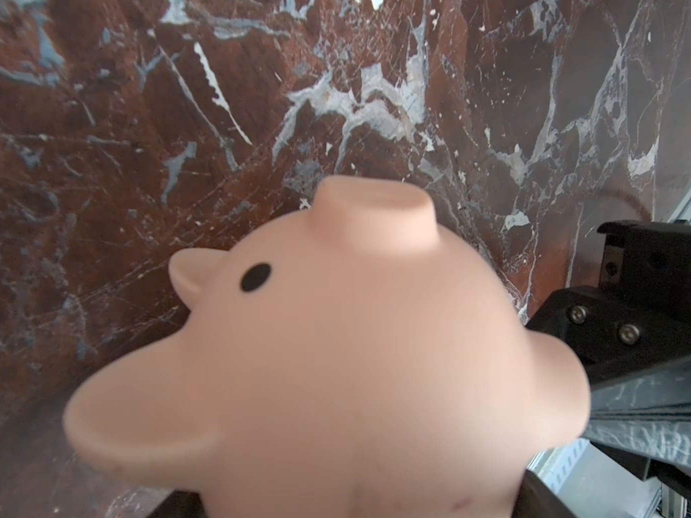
the peach piggy bank lateral position vs fingertips	left: 0.2 cm
Gripper-view vertical move to the peach piggy bank	up
